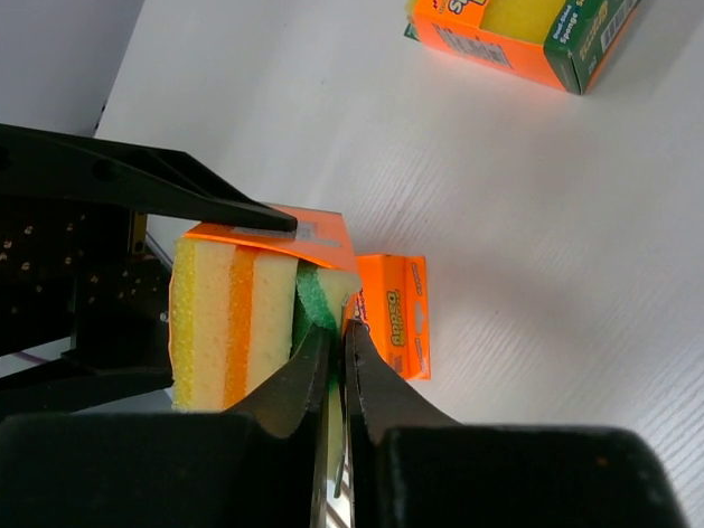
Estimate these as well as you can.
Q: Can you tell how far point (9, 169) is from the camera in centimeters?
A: Around 14.5 centimeters.
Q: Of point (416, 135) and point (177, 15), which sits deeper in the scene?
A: Point (177, 15).
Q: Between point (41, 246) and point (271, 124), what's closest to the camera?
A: Point (41, 246).
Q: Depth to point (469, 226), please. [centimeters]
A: Around 34.2 centimeters.
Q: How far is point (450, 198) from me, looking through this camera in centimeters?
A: Around 35.1 centimeters.
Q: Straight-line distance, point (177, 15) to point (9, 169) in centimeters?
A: Around 50.1 centimeters.
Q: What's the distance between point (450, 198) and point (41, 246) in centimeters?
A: Around 27.3 centimeters.
